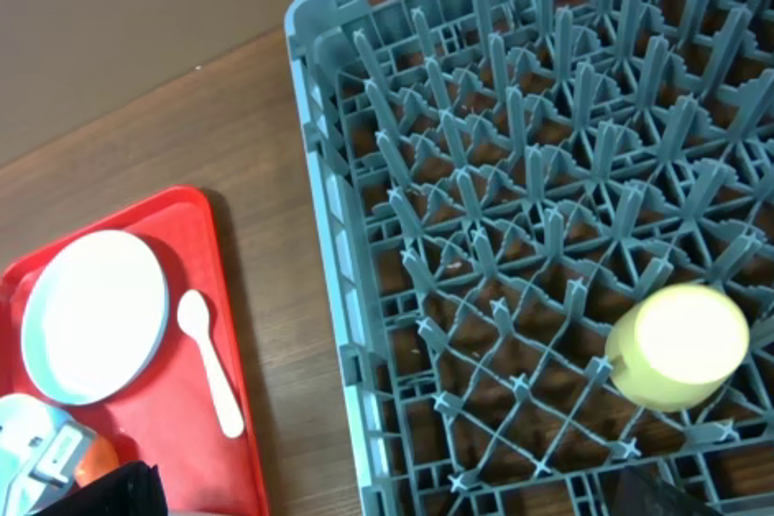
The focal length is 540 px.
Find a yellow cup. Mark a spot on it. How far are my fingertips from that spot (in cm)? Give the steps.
Where the fingertips would meet: at (381, 490), depth: about 9.5 cm
Yellow cup: at (679, 344), depth: about 29.3 cm
Forward = object depth - fingertip depth = 29.3 - 9.5 = 19.8 cm
Right of the fingertips: about 16.4 cm
Down from the fingertips: about -0.7 cm
Distance = sqrt(forward^2 + right^2 + down^2) = sqrt(19.8^2 + 16.4^2 + (-0.7)^2) = 25.7 cm
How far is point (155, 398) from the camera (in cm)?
51.8
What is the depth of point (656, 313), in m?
0.30
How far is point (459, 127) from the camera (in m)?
0.48
